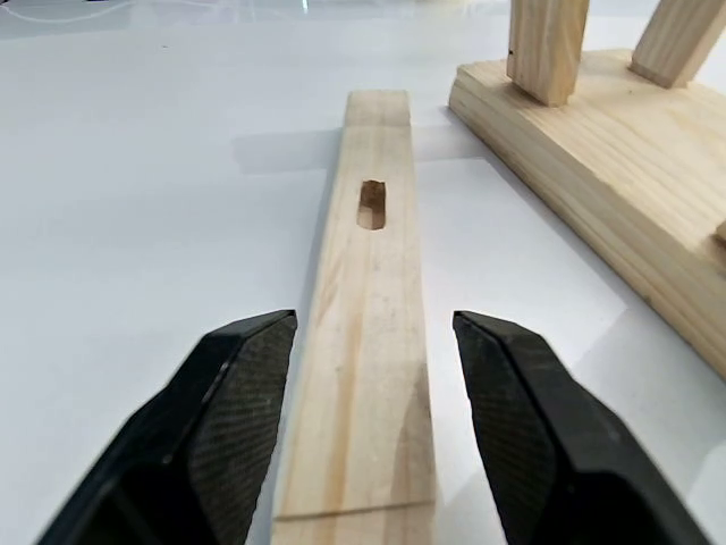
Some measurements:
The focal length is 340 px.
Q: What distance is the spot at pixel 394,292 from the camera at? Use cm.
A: About 11.2 cm from the camera.
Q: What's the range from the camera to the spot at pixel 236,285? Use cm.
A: The camera is 13.8 cm from the spot at pixel 236,285.
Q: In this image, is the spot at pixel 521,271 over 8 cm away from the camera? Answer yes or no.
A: yes
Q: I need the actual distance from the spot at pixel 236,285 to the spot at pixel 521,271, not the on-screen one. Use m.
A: Around 0.119 m.
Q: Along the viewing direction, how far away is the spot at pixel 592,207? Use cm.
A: Close to 15.8 cm.
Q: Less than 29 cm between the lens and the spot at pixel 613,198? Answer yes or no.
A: yes
